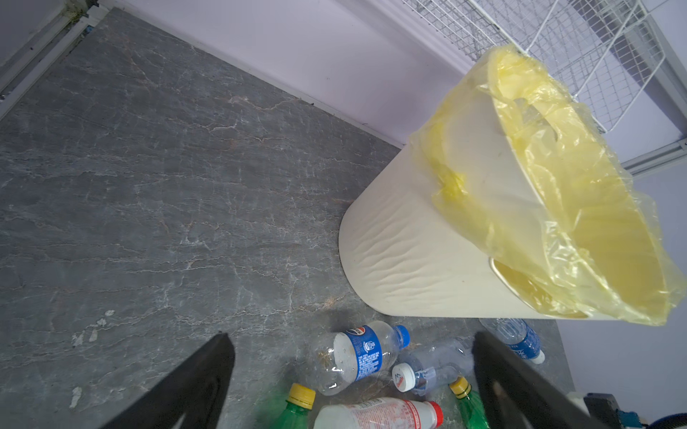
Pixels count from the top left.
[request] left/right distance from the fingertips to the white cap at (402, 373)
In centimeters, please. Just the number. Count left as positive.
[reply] -8.1
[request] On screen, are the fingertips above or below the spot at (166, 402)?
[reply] above
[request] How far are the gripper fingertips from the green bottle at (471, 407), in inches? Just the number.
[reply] 17.6
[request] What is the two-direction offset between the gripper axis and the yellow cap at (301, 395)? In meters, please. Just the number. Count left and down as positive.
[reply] (+0.051, +0.212)
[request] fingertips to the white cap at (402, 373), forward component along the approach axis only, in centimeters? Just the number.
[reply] 15.2
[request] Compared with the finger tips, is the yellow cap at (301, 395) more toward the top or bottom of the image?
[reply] bottom
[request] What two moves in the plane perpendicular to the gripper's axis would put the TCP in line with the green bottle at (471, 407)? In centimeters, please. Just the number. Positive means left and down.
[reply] (-20.7, +36.3)
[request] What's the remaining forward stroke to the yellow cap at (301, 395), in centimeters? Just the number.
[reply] 9.8
